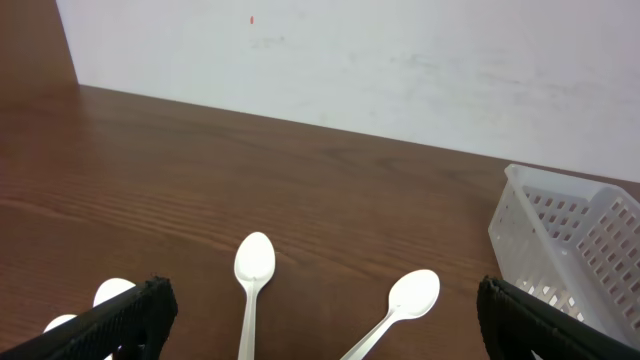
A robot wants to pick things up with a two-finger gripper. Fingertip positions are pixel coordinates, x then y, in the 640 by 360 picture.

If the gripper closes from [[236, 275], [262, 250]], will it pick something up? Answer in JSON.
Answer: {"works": false, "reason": "too_narrow"}

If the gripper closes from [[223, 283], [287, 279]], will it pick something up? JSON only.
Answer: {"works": true}

